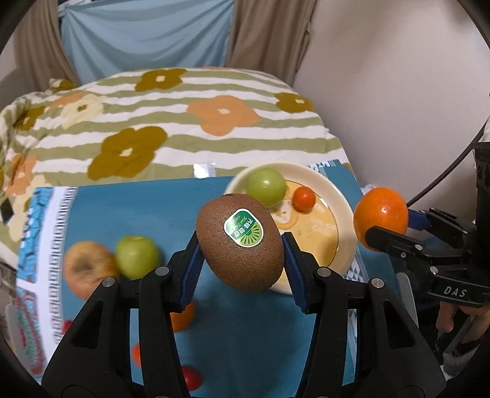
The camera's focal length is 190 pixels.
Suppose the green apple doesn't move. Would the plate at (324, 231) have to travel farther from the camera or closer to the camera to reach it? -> Closer.
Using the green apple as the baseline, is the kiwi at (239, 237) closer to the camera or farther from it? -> Closer.
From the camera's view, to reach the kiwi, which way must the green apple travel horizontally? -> Right.
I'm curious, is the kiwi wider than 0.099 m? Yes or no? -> No.
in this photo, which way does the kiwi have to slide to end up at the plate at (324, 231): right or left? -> Right.
